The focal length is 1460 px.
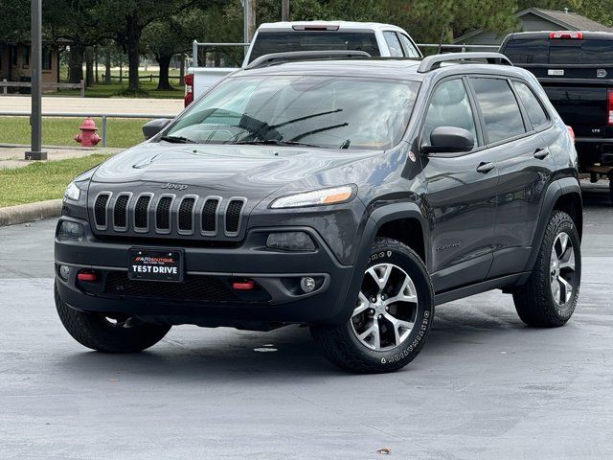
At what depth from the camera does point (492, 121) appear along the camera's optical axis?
9.12 meters

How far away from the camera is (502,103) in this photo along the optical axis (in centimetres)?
935

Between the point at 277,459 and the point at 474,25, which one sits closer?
the point at 277,459

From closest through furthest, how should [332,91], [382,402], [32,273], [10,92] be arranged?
[382,402] → [332,91] → [32,273] → [10,92]

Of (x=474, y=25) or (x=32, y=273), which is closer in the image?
(x=32, y=273)

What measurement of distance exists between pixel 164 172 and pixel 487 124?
7.72 feet

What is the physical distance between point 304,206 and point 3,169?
13722mm

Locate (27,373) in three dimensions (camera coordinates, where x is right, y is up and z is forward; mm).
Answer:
(-1496, -767, 7805)

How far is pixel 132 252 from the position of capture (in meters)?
7.43

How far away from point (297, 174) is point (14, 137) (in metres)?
24.3

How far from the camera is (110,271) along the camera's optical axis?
7527 millimetres

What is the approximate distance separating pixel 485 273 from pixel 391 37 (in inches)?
466

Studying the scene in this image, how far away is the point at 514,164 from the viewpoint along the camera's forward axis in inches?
357

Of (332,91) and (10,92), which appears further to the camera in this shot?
(10,92)

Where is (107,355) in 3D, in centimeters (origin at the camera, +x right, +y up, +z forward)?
(-114, -72, 834)

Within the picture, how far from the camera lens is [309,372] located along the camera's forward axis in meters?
7.86

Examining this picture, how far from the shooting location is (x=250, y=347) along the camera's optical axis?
8664mm

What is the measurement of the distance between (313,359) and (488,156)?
1703 mm

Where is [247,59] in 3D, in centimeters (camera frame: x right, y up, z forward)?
(-77, 222, 1900)

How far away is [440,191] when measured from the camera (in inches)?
324

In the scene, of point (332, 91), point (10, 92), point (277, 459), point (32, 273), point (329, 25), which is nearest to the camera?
point (277, 459)

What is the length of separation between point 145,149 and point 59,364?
131 cm

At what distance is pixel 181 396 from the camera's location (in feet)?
23.6
